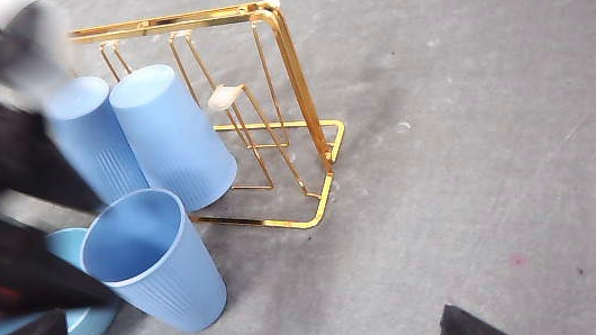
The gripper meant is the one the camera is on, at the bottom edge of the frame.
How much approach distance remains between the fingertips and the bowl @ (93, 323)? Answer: About 0.243 m.
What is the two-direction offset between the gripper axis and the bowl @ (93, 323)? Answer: Move 0.129 m to the left and 0.166 m down.
